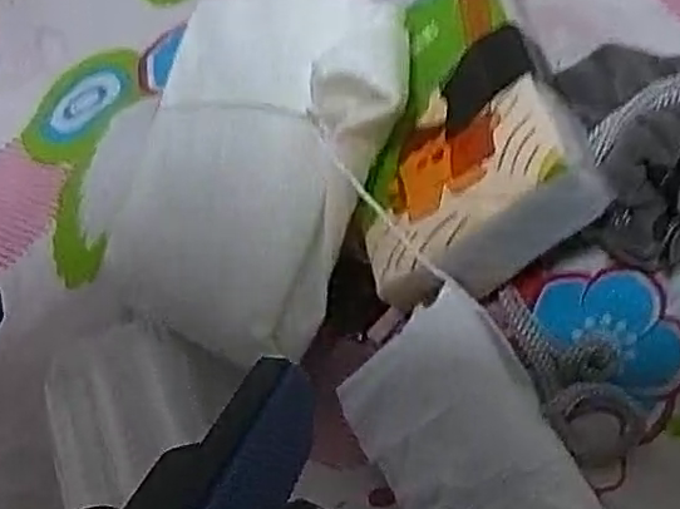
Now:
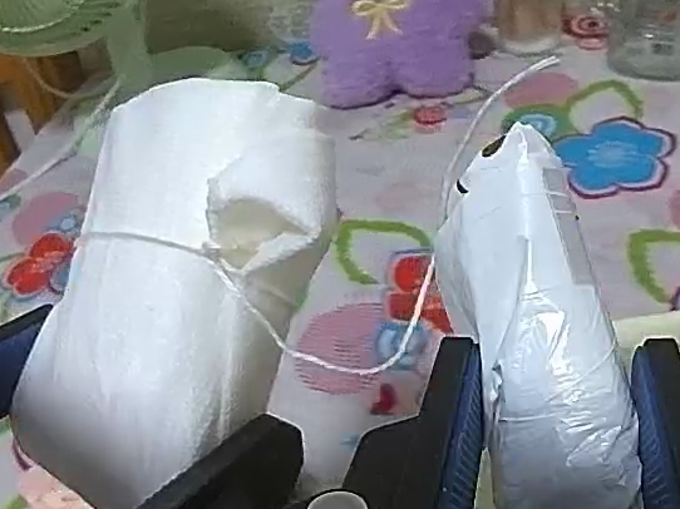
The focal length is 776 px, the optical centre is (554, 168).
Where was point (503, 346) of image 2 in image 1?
moved
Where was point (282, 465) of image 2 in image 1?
on the gripper
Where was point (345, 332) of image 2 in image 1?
out of view
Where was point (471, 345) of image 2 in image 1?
moved
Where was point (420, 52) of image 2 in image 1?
out of view
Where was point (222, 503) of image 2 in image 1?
on the gripper
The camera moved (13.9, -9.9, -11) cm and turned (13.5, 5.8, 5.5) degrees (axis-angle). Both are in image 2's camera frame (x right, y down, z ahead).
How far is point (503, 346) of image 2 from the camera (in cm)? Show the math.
Same point in image 1: it moved, so can't triangulate
Depth by eye ≈ 11.1 cm
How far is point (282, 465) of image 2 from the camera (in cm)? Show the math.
Same point in image 1: it moves with the camera, so can't triangulate
Depth by eye ≈ 12.2 cm
